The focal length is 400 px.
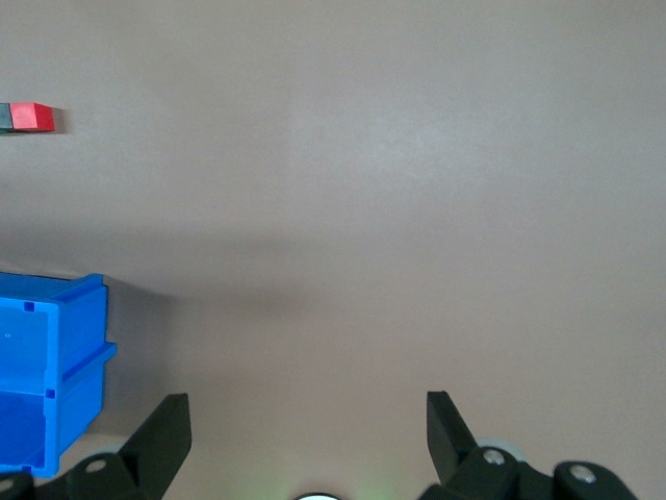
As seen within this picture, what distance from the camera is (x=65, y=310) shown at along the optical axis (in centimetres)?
51.4

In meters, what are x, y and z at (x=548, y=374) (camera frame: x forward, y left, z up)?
(0.675, -0.360, -0.207)

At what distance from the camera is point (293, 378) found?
0.68 meters

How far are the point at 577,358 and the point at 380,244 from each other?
386 millimetres

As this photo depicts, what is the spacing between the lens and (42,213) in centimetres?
63.9

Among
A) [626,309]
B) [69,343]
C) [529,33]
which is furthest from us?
[626,309]

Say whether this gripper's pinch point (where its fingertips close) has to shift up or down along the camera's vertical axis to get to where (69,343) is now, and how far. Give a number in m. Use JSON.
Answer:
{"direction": "down", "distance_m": 0.066}

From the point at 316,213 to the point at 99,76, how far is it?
0.39 meters

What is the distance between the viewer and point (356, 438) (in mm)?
697

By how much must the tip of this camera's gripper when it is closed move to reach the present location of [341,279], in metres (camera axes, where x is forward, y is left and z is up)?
(0.488, -0.021, 0.015)

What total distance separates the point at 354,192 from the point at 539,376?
1.444 ft

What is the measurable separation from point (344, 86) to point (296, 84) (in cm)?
7.4

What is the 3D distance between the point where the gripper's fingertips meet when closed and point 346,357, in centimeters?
52.4

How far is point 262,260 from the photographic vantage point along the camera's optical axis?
2.125 ft

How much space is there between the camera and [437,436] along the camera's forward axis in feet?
0.44

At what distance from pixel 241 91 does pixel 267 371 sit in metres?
0.45

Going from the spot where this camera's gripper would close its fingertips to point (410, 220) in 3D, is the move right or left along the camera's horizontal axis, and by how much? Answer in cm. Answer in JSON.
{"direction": "right", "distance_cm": 12.9}

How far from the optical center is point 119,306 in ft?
2.17

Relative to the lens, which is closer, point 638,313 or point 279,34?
point 279,34

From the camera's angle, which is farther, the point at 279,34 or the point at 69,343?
the point at 279,34

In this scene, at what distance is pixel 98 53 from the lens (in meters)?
0.60

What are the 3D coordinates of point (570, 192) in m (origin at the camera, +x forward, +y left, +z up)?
(0.625, -0.368, 0.093)

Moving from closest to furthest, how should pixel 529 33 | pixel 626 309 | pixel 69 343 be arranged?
1. pixel 69 343
2. pixel 529 33
3. pixel 626 309

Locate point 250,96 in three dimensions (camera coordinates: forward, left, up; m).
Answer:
(0.607, 0.129, 0.235)

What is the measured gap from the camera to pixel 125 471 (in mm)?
103

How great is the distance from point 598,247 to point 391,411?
17.03 inches
